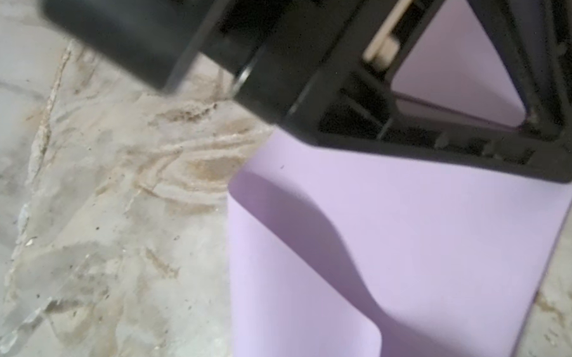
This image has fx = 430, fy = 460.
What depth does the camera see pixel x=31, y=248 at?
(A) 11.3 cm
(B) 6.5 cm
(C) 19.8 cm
C

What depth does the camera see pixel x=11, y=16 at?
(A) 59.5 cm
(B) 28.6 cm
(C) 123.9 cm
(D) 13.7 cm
B

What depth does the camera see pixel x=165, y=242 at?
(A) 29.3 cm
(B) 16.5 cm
B

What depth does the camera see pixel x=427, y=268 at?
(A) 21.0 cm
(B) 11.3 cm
B

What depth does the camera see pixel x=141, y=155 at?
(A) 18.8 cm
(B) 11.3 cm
A

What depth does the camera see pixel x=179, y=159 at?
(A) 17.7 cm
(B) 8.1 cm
A

